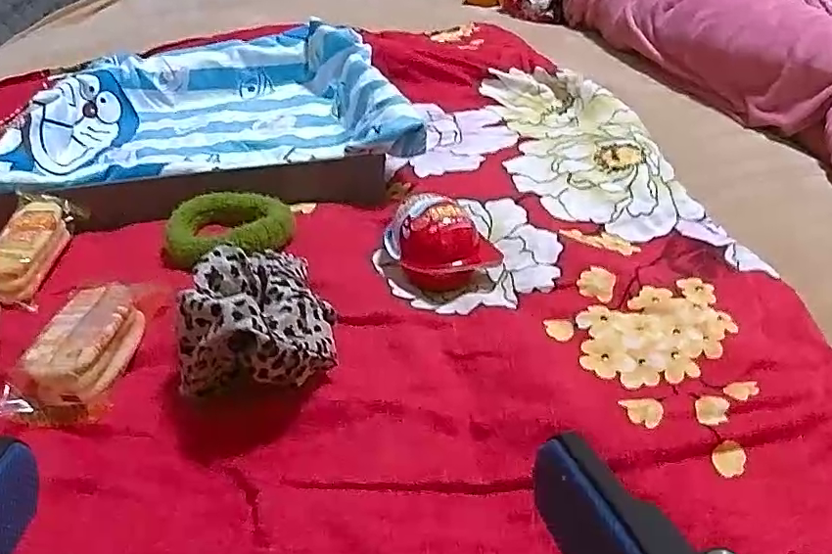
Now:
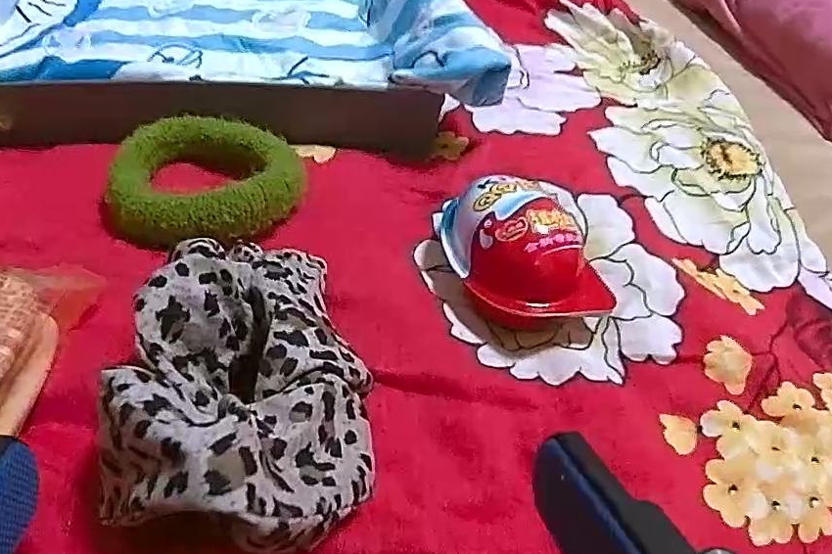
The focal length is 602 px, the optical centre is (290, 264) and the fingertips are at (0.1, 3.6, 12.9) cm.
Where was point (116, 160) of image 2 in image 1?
[169, 224]
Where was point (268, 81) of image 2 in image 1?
[265, 165]
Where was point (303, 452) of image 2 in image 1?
[288, 329]
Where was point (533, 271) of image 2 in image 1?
[439, 244]
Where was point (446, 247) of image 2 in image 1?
[388, 246]
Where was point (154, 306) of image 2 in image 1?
[203, 271]
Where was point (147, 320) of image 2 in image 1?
[200, 277]
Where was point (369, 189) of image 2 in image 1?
[340, 224]
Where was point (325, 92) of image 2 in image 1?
[304, 165]
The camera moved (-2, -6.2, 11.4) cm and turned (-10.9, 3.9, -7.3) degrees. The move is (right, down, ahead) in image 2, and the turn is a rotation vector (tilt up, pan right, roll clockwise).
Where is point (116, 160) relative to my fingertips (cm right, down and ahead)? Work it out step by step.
In image 1: (169, 224)
Lens distortion: small
Corrected for the turn = (169, 224) rotated by (10.9, -3.9, 7.3) degrees = (135, 86)
Disparity in y = 86 - 160 = -74 px
Pixels from centre = 86 - 264 = -178 px
Depth = (focal length * move down - pixels from centre * move ahead) / disparity = (602 * (-6.2) - (-178) * 11.4) / (-74) = (-3732.4 - (-2029.2)) / (-74) = -1703.2 / (-74) = 23.0 cm
Right of the camera ≈ -6.9 cm
Down from the camera ≈ -4.2 cm
From the fingertips = (right, down, depth) - fingertips = (-6.9, -4.2, 23.0) - (0.1, 3.6, 12.9) = (-7.0, -7.8, 10.1) cm
Between the fingers? no
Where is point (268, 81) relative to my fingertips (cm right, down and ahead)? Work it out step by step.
In image 1: (265, 165)
Lens distortion: small
Corrected for the turn = (265, 165) rotated by (10.9, -3.9, 7.3) degrees = (243, 36)
Disparity in y = 36 - 81 = -45 px
Pixels from centre = 36 - 264 = -228 px
Depth = (focal length * move down - pixels from centre * move ahead) / disparity = (602 * (-6.2) - (-228) * 11.4) / (-45) = (-3732.4 - (-2599.2)) / (-45) = -1133.2 / (-45) = 25.2 cm
Right of the camera ≈ -0.9 cm
Down from the camera ≈ -7.9 cm
From the fingertips = (right, down, depth) - fingertips = (-0.9, -7.9, 25.2) - (0.1, 3.6, 12.9) = (-1.0, -11.5, 12.3) cm
Between the fingers? no
